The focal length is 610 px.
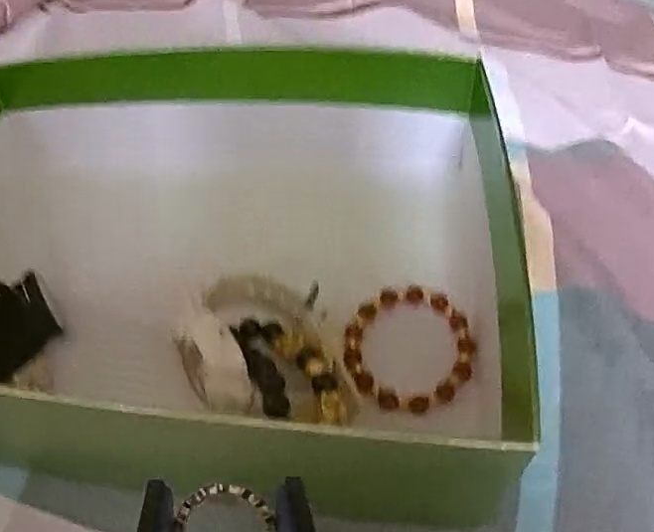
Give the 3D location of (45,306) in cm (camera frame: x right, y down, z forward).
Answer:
(-12.1, 1.6, 24.4)

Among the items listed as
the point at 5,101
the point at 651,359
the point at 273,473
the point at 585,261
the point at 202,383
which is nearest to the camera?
the point at 273,473

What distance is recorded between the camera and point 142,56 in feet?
0.98

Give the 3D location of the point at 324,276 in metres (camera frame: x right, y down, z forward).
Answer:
(-0.001, 0.005, 0.289)

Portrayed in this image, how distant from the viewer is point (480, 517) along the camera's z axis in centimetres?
20.0

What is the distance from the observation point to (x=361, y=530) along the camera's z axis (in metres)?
0.21

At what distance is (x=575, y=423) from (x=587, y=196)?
143 millimetres

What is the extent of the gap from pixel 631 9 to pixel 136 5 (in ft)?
1.54

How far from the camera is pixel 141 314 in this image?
10.78 inches

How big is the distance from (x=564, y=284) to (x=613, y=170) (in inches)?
3.74

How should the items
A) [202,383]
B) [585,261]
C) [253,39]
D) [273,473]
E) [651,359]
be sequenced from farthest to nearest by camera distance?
1. [253,39]
2. [585,261]
3. [651,359]
4. [202,383]
5. [273,473]

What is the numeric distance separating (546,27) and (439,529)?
0.43 meters

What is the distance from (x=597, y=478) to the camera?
22.2 cm

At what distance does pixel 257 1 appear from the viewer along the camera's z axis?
489 mm

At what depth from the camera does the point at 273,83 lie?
1.012 ft

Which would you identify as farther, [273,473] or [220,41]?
[220,41]

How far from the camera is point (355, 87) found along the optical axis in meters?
0.31

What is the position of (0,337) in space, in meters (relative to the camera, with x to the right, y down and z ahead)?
(-0.136, 0.028, 0.229)

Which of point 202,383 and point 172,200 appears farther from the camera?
point 172,200

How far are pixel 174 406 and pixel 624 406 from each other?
0.20 metres

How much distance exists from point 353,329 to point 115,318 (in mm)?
110

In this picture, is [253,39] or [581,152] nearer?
[581,152]

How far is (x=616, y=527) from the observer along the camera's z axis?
20.8 cm
